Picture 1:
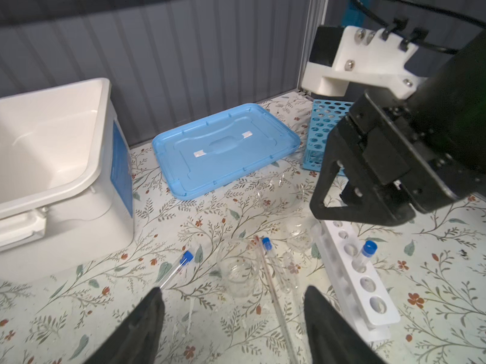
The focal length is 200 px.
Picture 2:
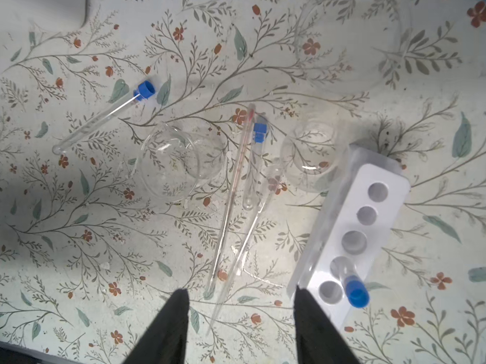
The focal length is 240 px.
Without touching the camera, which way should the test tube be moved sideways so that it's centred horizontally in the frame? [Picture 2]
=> right
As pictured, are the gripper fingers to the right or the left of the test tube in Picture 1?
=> left
